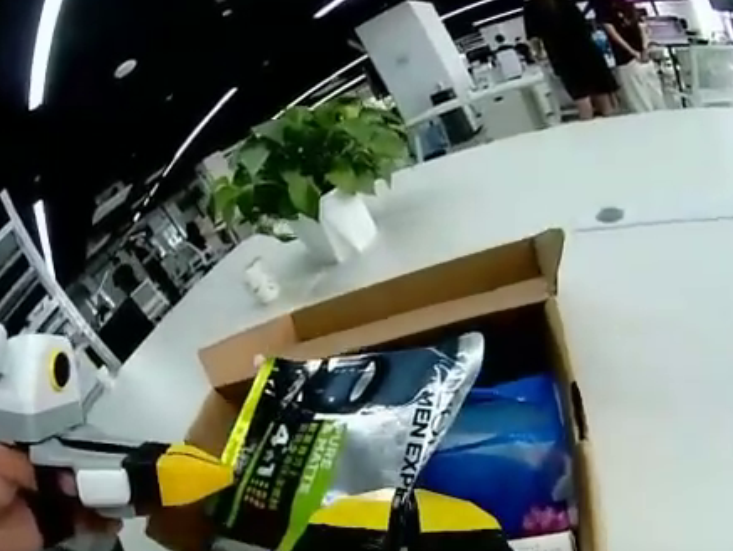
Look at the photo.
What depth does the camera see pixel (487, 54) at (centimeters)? 499 cm
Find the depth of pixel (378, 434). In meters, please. 0.14 m
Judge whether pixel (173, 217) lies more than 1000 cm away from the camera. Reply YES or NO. NO
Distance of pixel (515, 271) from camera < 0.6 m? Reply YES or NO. YES
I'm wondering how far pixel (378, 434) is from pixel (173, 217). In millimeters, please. 6389 mm
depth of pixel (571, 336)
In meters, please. 0.25 m
